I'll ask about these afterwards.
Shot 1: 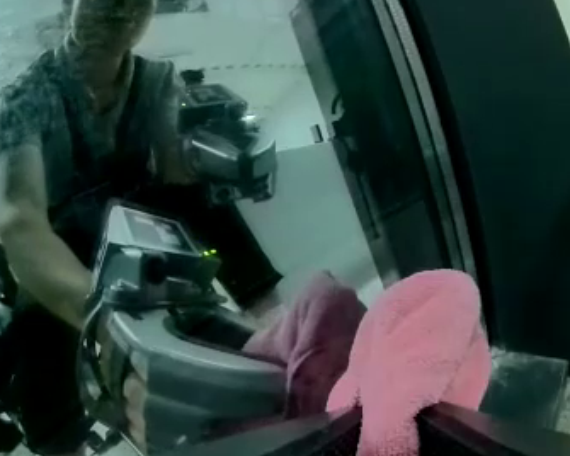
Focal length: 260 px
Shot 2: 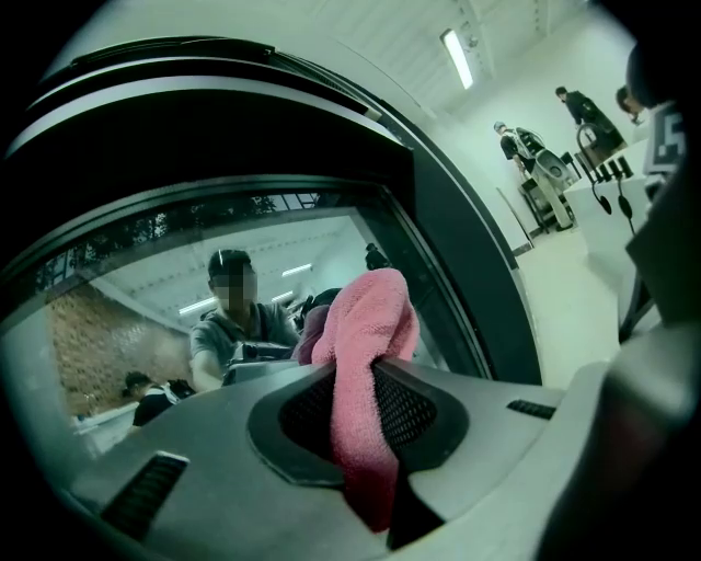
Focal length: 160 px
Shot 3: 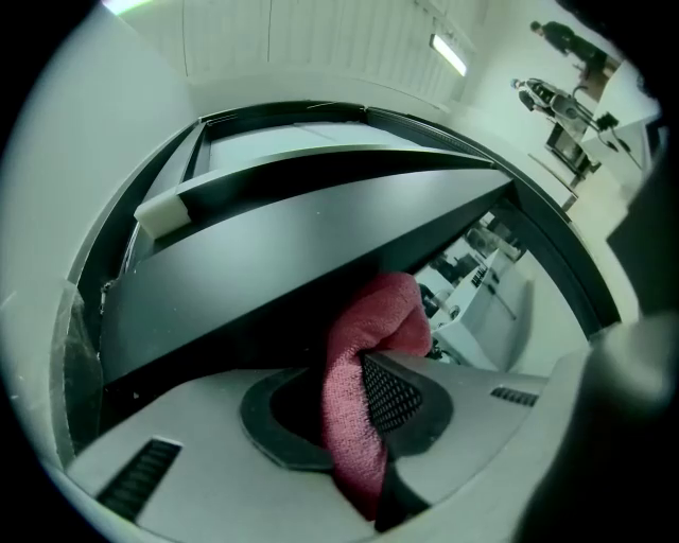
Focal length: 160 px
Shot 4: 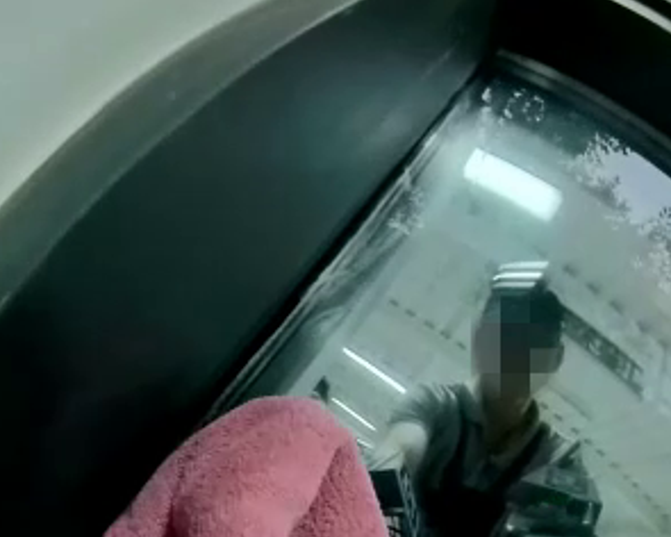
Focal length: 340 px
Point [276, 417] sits 10.1 centimetres from the camera.
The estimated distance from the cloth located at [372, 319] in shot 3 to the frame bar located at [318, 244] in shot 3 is 5.7 centimetres.
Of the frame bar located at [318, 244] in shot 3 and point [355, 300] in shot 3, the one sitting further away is point [355, 300] in shot 3.
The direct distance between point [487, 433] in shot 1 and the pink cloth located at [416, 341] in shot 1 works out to 4.4 centimetres.
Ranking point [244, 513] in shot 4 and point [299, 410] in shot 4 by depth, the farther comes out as point [299, 410] in shot 4.
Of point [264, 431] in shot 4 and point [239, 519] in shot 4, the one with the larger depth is point [264, 431] in shot 4.
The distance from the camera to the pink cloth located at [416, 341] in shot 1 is 8.1 centimetres.
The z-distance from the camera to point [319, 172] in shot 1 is 98.9 centimetres.
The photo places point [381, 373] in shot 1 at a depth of 8.0 centimetres.
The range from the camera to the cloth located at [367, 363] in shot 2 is 8.7 centimetres.
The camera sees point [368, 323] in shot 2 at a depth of 9.7 centimetres.
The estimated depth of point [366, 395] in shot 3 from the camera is 8.4 centimetres.
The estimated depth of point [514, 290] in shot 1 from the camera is 13.5 centimetres.
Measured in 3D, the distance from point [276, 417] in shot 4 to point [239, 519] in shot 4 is 3.5 centimetres.
